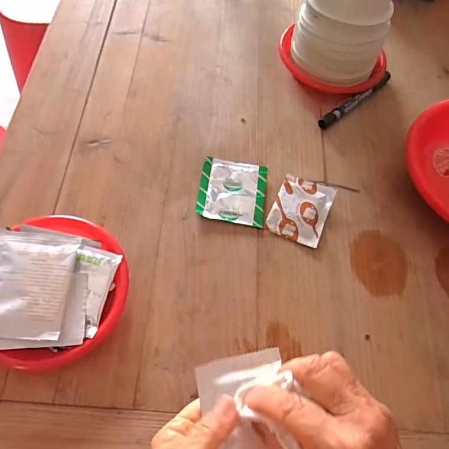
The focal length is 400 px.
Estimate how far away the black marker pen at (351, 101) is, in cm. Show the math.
Edges: (319, 126), (390, 75)
True span across the view ≈ 11.4 cm
Span in pixels = sqrt((390 - 319)^2 + (126 - 75)^2) = 87 px
Distance from the camera = focal length * true span / span in pixels = 400 * 11.4 / 87 = 52.4 cm
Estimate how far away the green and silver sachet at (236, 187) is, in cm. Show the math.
Edges: (199, 185), (265, 197)
True span across the view ≈ 7.6 cm
Span in pixels = sqrt((265 - 199)^2 + (197 - 185)^2) = 67 px
Distance from the camera = focal length * true span / span in pixels = 400 * 7.6 / 67 = 45.4 cm
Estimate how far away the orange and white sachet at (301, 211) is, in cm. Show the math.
Edges: (312, 181), (291, 240)
True span across the view ≈ 6.9 cm
Span in pixels = sqrt((312 - 291)^2 + (240 - 181)^2) = 63 px
Distance from the camera = focal length * true span / span in pixels = 400 * 6.9 / 63 = 43.8 cm
